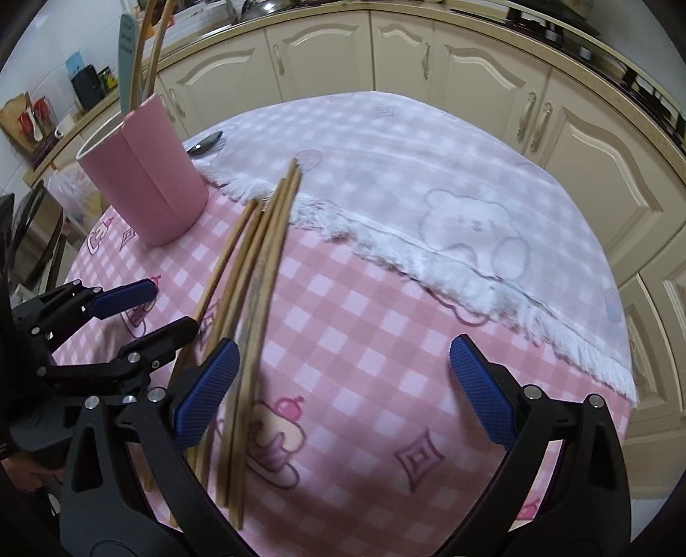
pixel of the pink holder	(146,184)
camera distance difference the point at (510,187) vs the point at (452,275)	3.3 cm
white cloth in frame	Yes
